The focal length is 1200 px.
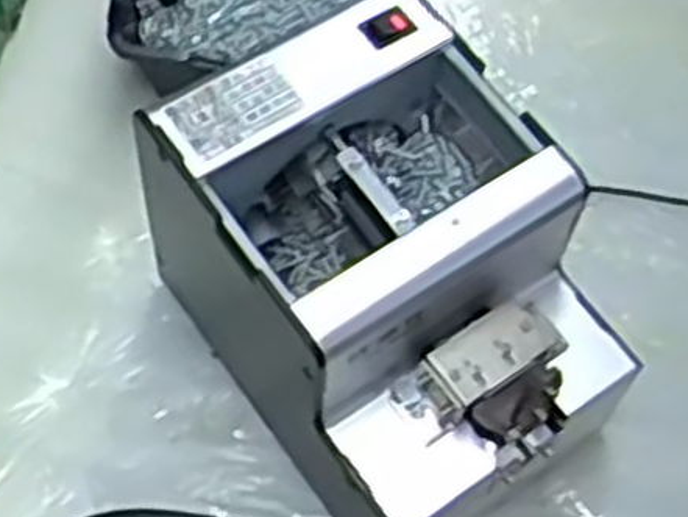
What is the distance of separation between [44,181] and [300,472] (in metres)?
0.199

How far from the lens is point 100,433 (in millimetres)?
542

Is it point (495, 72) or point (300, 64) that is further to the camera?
point (495, 72)

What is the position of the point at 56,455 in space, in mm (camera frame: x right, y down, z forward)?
(-127, 87, 533)

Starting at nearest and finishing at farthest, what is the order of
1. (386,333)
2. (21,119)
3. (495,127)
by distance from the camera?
1. (386,333)
2. (495,127)
3. (21,119)

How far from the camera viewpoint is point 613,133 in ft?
2.099

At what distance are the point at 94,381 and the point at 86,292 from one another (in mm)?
46

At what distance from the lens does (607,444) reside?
21.41 inches

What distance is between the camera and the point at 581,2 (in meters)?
0.703

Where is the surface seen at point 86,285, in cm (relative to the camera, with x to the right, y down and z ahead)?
(-12.3, 1.3, 57.6)

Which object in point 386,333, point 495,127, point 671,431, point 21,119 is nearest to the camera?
point 386,333

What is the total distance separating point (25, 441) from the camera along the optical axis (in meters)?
0.535

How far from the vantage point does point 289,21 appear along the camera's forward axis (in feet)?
1.946

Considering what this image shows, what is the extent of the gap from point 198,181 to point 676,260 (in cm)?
26.9

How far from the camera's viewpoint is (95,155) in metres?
0.611

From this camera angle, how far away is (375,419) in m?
0.511

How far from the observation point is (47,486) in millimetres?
524

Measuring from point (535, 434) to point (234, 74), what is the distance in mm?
185

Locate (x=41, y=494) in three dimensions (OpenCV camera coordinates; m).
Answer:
(-0.130, 0.102, 0.521)

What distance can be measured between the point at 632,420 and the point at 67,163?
0.304 metres

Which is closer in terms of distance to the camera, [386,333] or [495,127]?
[386,333]

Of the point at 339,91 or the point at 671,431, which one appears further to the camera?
the point at 671,431

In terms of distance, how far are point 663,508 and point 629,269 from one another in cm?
11.7
